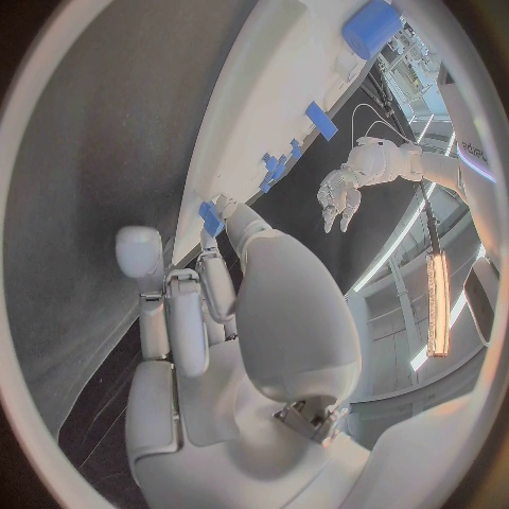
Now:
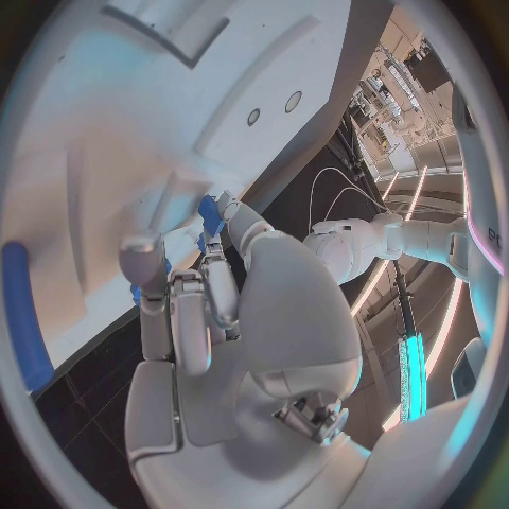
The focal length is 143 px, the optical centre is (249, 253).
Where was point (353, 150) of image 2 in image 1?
[383, 89]
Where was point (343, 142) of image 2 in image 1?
[373, 83]
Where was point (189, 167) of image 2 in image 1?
[317, 101]
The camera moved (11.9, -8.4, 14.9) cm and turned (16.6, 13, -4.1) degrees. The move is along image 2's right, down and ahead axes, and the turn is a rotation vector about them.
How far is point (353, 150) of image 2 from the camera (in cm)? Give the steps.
In image 1: (383, 89)
Lens distortion: too large to triangulate
Estimated depth: about 45.9 cm
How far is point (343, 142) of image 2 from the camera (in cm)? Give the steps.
In image 1: (373, 83)
Lens distortion: too large to triangulate
Estimated depth: about 51.2 cm
